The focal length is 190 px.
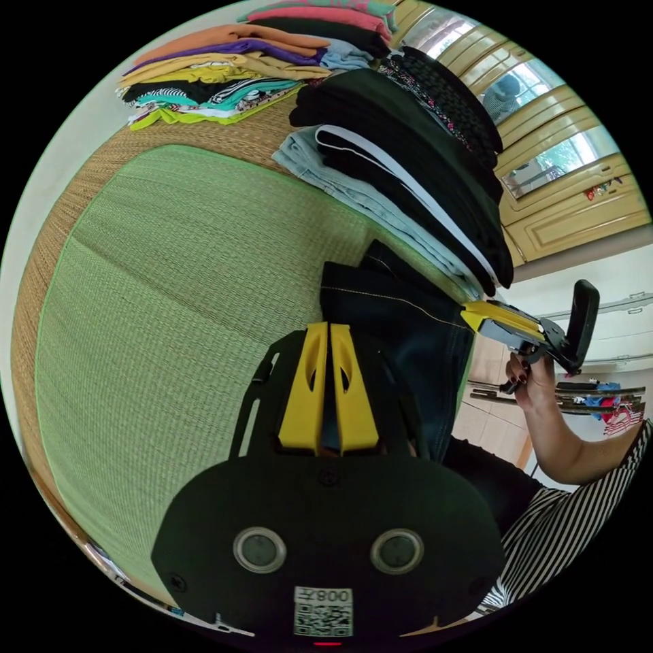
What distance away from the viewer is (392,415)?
0.225ft

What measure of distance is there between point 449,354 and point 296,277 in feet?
0.928

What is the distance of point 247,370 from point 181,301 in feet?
0.413

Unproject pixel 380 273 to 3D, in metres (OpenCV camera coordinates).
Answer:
(0.078, -0.088, 0.268)

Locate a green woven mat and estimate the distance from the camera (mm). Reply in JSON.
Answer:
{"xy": [176, 286], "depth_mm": 200}

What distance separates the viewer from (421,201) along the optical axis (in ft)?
0.740

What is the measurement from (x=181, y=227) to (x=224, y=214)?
0.067 metres

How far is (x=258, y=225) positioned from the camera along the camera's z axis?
0.240 meters

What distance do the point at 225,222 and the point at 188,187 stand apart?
116 mm

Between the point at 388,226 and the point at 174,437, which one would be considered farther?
the point at 388,226

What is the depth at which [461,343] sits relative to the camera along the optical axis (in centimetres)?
30.1

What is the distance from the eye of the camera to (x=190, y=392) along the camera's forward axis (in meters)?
0.198

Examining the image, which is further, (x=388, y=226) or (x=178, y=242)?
(x=388, y=226)

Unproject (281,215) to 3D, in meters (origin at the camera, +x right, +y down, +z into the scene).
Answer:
(-0.070, -0.177, 0.251)

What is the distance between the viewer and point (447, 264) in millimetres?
311

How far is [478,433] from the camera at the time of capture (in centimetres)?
135.7

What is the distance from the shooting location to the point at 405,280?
28.4cm
